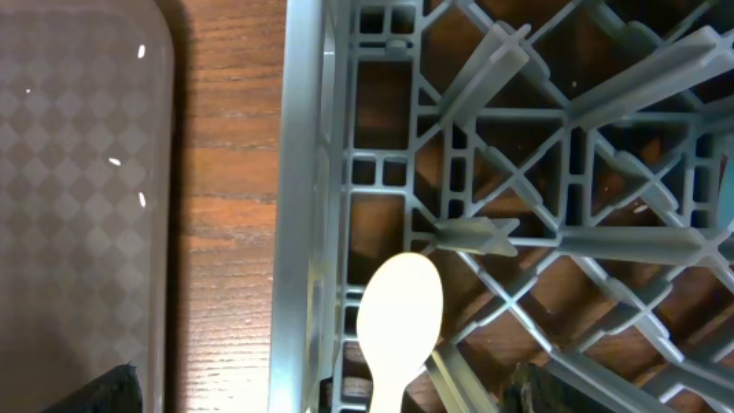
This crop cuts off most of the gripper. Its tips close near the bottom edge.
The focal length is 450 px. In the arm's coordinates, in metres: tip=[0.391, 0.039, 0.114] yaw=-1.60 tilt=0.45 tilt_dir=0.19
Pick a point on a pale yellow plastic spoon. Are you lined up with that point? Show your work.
Pale yellow plastic spoon: pixel (401, 302)
Where the gripper would land: (337, 334)
Error right in the picture ≈ 0.025 m
Error up in the picture ≈ 0.012 m
Picture right, in the arm's axes = (cos(yaw), sin(yaw)) = (cos(-1.60), sin(-1.60)) = (-0.029, -1.000)
Picture up, in the arm's axes = (-sin(yaw), cos(yaw)) = (1.000, -0.029)
Move = error right · picture right + error up · picture up = 0.025 · (-0.029, -1.000) + 0.012 · (1.000, -0.029) = (0.011, -0.025) m
Target = tip + move = (0.391, 0.039) + (0.011, -0.025) = (0.402, 0.014) m
Length of the move = √(0.011² + (-0.025)²) = 0.027 m
Lined up (within 0.02 m)? 0.027 ≥ 0.02, so no
